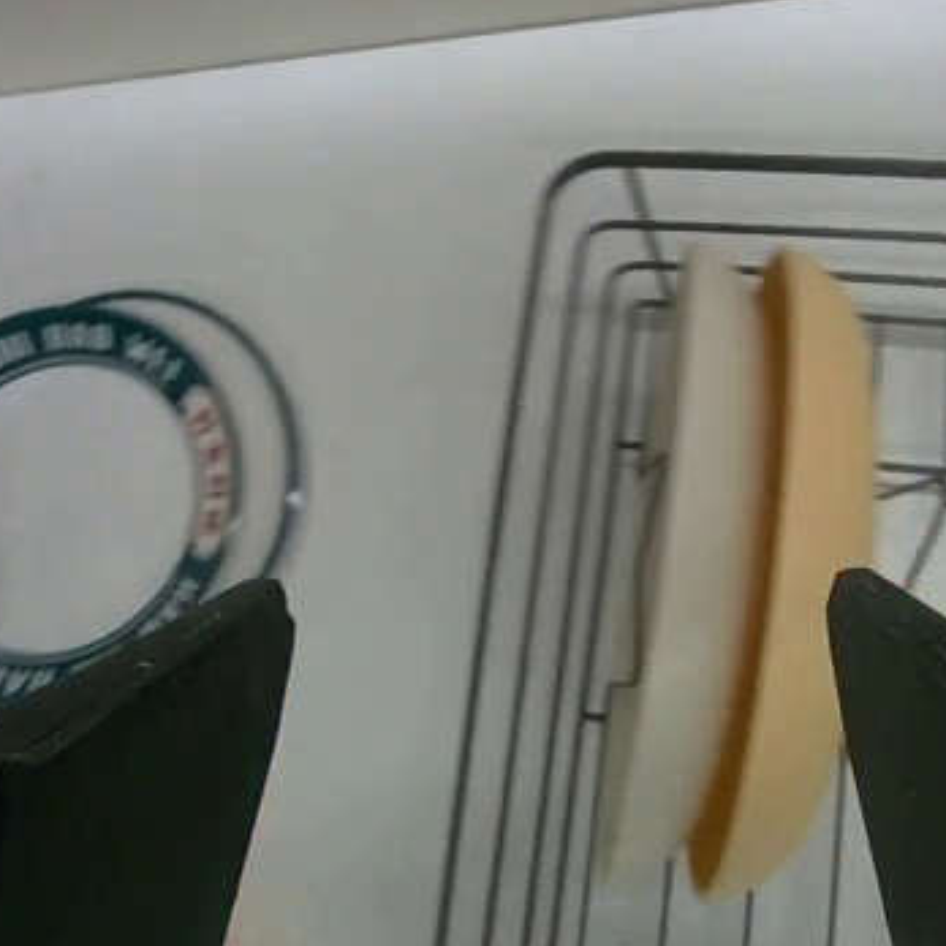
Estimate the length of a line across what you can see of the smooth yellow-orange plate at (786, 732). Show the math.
True size ~ 16.3 cm
Edges: (757, 888), (833, 278)
Apparent size = sqrt((833 - 757)**2 + (888 - 278)**2) = 615 px
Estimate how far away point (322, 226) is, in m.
0.504
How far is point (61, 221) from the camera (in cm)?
52.9
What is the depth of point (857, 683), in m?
0.132
